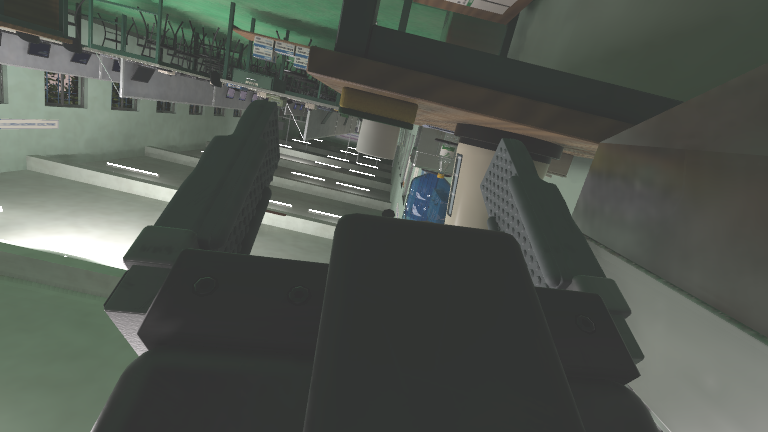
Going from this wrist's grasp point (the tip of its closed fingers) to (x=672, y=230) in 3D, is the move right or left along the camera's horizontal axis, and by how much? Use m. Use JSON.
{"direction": "right", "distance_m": 0.114}

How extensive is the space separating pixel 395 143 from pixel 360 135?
71mm

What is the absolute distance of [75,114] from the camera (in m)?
8.153

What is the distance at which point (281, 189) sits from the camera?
35.051 feet

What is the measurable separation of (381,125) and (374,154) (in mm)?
56

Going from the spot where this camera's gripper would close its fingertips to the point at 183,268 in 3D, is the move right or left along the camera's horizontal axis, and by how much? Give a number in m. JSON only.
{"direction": "left", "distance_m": 0.041}

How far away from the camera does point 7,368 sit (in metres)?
2.876

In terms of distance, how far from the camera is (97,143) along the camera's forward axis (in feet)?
29.376

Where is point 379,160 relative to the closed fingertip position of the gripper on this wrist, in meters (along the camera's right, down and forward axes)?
(-0.302, -3.672, 23.058)

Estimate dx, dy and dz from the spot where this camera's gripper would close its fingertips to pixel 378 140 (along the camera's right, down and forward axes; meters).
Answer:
(-0.012, -0.115, 0.513)

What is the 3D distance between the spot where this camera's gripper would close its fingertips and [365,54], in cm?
26.2

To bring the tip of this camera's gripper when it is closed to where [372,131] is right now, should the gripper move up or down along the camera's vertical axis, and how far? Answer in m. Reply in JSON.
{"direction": "up", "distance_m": 0.132}

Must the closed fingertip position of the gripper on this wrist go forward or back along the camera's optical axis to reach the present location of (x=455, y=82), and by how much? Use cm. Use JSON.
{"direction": "forward", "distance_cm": 21.1}

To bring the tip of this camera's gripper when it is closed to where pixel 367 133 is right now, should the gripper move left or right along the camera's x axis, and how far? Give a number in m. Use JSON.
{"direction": "left", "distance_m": 0.034}

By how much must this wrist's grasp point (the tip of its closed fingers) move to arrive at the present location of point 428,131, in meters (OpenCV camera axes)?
(0.238, -0.425, 1.721)

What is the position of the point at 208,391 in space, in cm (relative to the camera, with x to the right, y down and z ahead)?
(-2.7, 2.7, 5.3)

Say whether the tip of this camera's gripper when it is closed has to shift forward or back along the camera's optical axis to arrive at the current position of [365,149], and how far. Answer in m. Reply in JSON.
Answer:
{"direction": "forward", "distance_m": 0.522}

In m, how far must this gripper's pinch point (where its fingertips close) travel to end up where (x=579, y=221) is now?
0.127

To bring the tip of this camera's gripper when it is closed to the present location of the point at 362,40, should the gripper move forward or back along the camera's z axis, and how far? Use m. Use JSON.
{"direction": "forward", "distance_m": 0.214}

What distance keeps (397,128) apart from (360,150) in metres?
0.084
